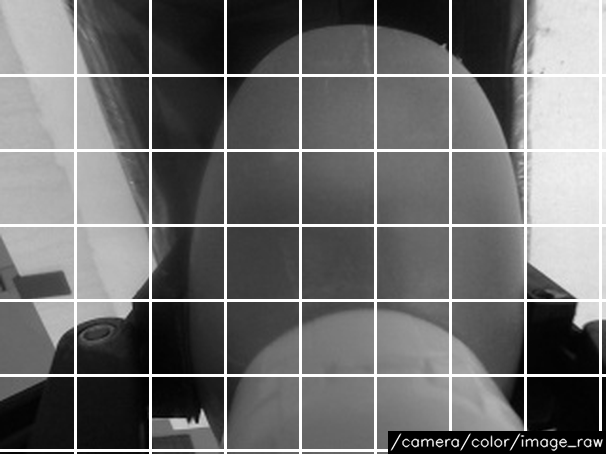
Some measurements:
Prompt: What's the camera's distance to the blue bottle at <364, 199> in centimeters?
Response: Maybe 7 centimetres.

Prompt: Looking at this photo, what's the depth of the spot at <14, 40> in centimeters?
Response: It's 25 centimetres away.

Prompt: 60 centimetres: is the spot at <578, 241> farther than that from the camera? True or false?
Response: false

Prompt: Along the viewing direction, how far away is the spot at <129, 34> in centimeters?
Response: The depth is 11 centimetres.

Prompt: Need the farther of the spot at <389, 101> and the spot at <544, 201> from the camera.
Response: That would be the spot at <544, 201>.

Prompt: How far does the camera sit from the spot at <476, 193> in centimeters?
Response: Around 7 centimetres.

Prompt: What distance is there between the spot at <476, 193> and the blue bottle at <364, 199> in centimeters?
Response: roughly 2 centimetres

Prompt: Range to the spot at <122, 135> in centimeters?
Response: The depth is 10 centimetres.

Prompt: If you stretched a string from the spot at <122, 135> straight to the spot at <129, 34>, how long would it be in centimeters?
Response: The distance is about 3 centimetres.

